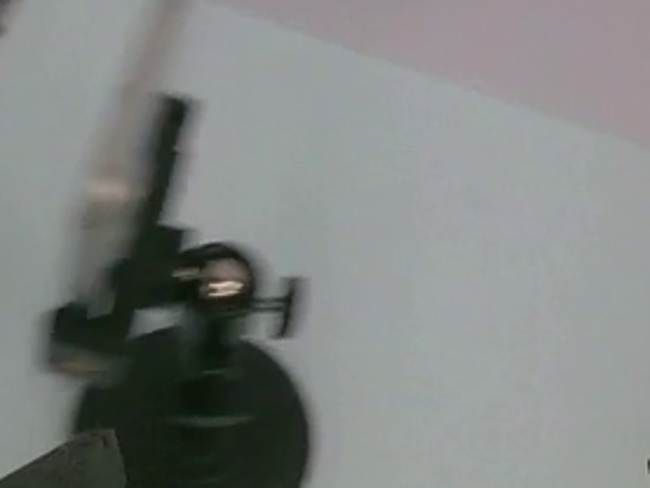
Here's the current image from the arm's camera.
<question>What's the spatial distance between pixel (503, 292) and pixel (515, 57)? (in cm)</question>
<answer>13.9 cm</answer>
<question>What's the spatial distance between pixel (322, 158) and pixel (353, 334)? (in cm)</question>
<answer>10.8 cm</answer>
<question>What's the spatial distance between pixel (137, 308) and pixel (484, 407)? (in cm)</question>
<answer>25.7 cm</answer>
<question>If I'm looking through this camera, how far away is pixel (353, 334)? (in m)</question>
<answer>0.482 m</answer>
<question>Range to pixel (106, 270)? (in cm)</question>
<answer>25.5 cm</answer>
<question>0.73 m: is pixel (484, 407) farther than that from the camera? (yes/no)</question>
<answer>no</answer>
